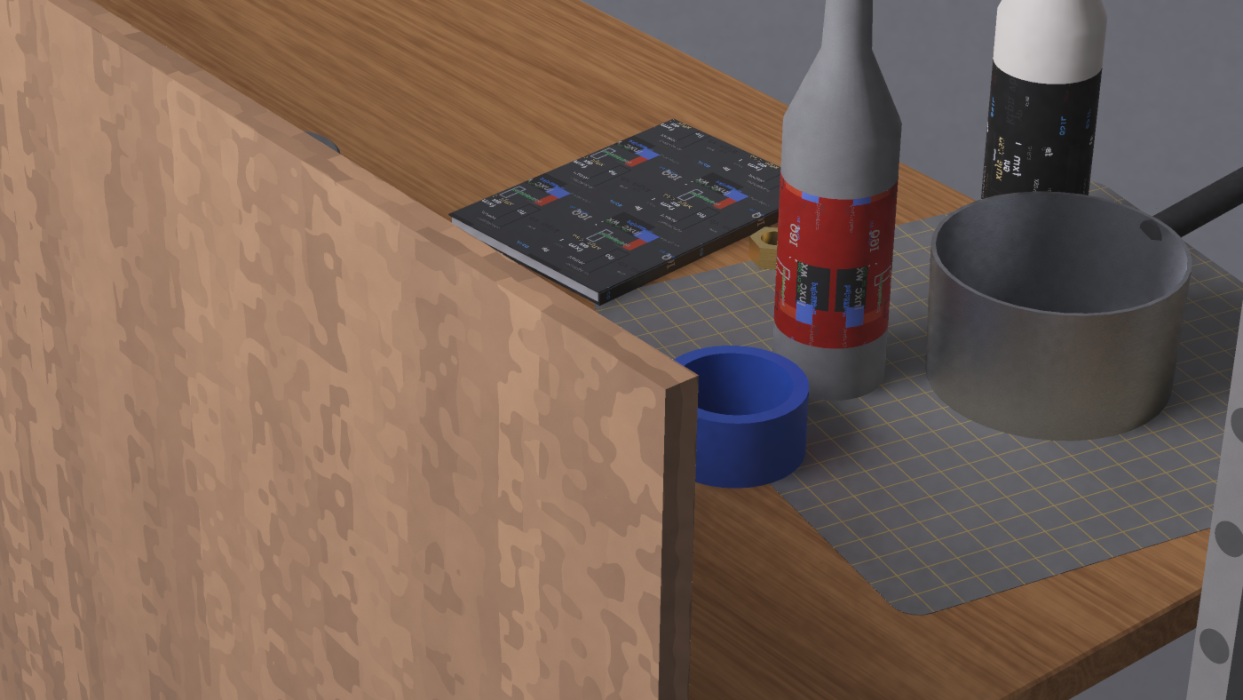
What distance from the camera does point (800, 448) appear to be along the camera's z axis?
180.8 centimetres

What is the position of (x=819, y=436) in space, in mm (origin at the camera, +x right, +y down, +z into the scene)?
(128, 56, 1846)

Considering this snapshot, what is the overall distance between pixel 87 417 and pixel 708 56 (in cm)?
213.2

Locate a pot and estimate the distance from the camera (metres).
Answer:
[1062, 273], 1.965 metres

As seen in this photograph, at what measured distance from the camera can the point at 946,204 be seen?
2.13 metres

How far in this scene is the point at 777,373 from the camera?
6.015 feet

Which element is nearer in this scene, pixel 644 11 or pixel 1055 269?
pixel 1055 269

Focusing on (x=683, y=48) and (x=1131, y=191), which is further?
(x=683, y=48)

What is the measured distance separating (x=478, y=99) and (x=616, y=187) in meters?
0.21

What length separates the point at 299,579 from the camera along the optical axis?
5.407 ft

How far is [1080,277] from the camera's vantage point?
6.439 ft

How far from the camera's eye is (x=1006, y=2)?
1.96 metres

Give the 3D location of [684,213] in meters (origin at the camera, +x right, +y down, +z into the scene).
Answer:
(0.047, -0.100, 2.087)

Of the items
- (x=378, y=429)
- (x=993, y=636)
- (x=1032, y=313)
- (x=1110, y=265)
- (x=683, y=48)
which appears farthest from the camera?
(x=683, y=48)

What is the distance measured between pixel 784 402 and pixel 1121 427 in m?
0.23

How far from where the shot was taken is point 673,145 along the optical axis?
2.18 metres

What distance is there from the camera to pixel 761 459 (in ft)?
5.86

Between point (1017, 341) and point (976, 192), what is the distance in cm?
171.9
